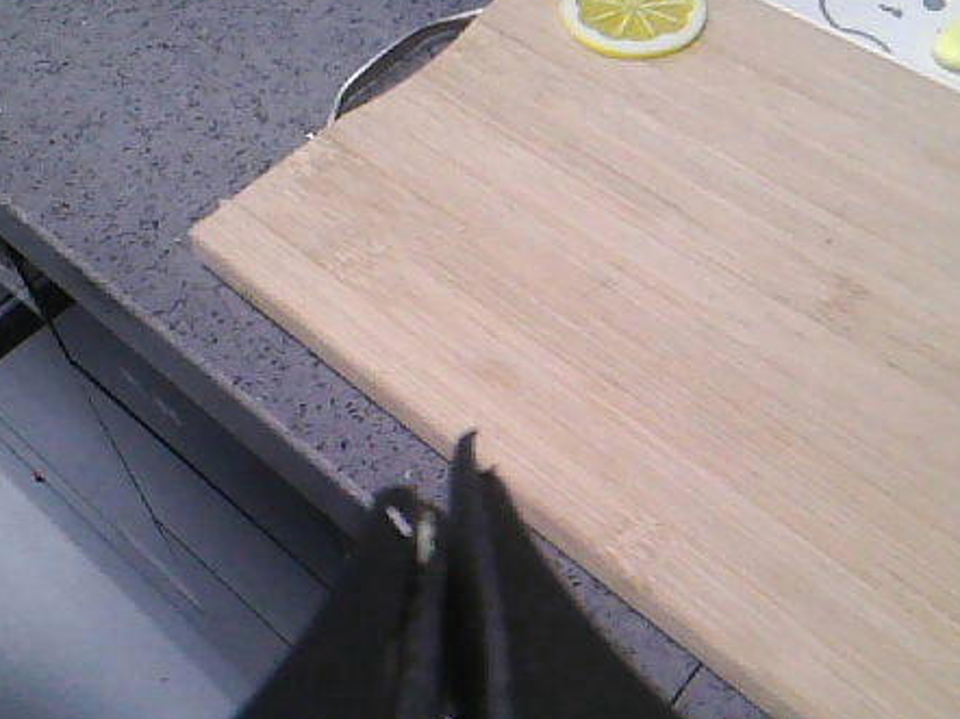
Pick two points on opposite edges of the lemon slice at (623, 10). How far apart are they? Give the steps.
True span ≈ 5.8 cm
Edge pixels: (561, 10), (704, 10)
Span in pixels = 704 − 561 = 143 px
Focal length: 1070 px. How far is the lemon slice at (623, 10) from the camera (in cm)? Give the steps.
Distance = focal length × true span / span in pixels = 1070 × 5.8 / 143 = 43.4 cm
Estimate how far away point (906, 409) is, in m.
0.322
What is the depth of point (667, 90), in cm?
41.2
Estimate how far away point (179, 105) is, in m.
0.439
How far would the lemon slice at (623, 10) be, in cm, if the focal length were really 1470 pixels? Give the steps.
Distance = focal length × true span / span in pixels = 1470 × 5.8 / 143 = 59.6 cm
